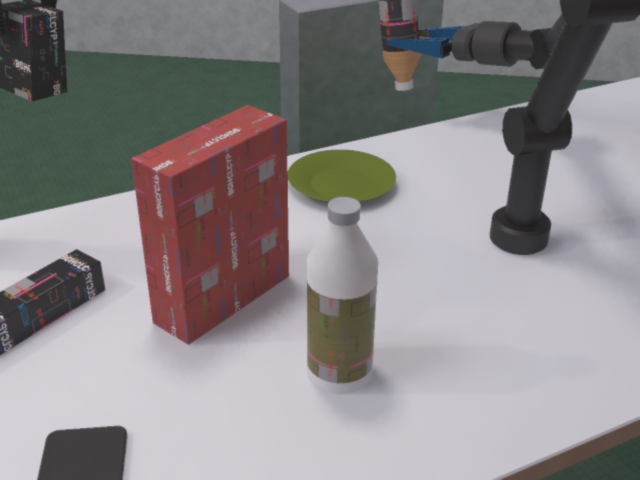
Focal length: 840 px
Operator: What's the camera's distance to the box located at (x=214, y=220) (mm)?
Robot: Roughly 869 mm.
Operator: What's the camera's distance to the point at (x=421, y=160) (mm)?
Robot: Roughly 1272 mm.
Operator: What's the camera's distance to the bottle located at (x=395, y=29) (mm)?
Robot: Roughly 1360 mm.
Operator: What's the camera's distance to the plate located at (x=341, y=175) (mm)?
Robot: Roughly 1222 mm.
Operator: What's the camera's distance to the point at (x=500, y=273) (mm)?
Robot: Roughly 1028 mm.
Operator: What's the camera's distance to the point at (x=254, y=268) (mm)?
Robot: Roughly 955 mm.
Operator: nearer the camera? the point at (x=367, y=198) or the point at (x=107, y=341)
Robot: The point at (x=107, y=341).
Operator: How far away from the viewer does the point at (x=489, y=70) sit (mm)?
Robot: Roughly 3902 mm.
